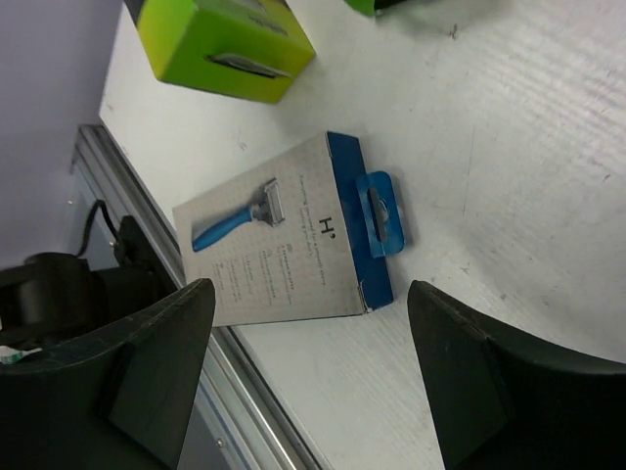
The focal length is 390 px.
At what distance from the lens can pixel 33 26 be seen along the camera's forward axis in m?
0.458

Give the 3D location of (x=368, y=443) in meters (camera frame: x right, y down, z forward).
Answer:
(0.041, 0.149, 0.272)

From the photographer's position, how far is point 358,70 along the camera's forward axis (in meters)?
0.252

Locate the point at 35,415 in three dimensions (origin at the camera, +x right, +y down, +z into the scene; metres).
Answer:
(-0.041, 0.027, 0.056)

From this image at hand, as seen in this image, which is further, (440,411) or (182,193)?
(182,193)

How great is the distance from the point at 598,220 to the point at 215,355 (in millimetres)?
337

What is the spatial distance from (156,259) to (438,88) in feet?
1.164

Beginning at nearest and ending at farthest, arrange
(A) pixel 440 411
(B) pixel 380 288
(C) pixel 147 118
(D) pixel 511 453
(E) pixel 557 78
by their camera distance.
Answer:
(D) pixel 511 453, (A) pixel 440 411, (E) pixel 557 78, (B) pixel 380 288, (C) pixel 147 118

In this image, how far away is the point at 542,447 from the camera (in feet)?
0.208

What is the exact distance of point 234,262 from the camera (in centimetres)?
29.8

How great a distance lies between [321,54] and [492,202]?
0.156 m

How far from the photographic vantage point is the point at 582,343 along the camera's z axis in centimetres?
18.3

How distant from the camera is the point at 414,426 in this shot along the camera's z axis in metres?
0.247

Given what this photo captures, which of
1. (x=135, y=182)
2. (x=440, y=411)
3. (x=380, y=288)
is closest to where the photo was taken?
(x=440, y=411)

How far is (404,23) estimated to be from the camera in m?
0.228

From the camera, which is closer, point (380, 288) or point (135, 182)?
point (380, 288)

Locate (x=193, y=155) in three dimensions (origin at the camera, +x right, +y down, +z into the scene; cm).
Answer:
(-11.8, -7.8, 38.5)

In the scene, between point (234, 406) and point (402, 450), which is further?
point (234, 406)

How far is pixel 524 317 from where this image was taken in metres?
0.199

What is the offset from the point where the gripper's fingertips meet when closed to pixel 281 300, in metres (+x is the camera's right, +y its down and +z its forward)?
(-0.018, 0.027, 0.118)

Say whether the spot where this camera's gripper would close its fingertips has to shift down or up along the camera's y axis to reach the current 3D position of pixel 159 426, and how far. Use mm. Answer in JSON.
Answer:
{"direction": "down", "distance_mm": 31}

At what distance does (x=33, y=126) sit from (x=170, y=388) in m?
0.586

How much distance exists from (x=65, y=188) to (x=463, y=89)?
2.102 feet

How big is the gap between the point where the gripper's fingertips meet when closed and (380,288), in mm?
100

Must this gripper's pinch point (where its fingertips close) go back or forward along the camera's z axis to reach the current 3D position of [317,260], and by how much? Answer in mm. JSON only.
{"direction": "forward", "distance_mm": 93}

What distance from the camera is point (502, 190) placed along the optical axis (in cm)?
20.1

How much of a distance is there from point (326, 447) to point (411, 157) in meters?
0.230
